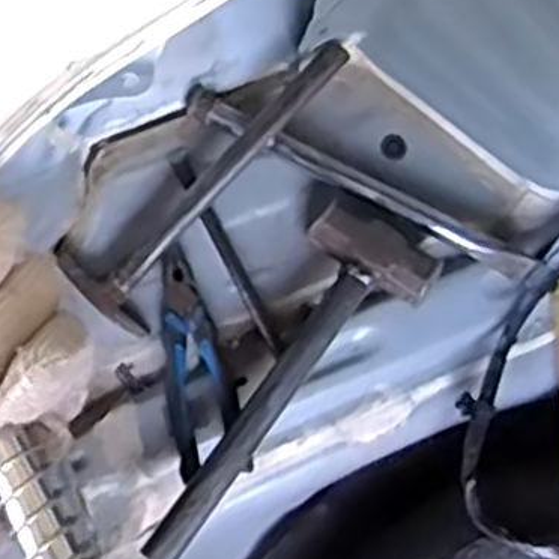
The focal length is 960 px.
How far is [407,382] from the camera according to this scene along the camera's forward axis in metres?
0.818

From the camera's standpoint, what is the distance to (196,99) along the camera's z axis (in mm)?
837

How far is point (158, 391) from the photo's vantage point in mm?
781

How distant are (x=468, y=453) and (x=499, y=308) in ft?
0.406

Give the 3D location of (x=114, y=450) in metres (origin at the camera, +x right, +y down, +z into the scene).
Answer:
(-0.131, 0.135, 0.764)

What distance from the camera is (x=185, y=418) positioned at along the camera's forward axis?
757 mm

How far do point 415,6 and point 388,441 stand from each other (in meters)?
0.361

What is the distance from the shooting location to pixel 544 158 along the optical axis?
31.84 inches

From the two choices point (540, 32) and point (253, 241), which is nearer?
point (540, 32)

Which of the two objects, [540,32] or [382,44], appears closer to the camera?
[540,32]

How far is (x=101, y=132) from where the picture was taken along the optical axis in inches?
32.19

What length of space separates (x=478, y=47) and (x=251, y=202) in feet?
0.742

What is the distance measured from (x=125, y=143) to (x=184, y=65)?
8.6cm

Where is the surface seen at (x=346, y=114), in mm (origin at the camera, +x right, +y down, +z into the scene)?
(59, -147, 854)

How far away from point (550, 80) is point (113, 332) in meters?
0.403

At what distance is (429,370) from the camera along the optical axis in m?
0.819

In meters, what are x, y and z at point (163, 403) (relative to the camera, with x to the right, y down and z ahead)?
(-0.094, 0.099, 0.775)

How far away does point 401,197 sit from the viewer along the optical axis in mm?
822

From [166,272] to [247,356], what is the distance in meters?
0.097

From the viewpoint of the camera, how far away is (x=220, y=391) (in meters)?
0.776

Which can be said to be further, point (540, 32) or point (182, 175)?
point (182, 175)
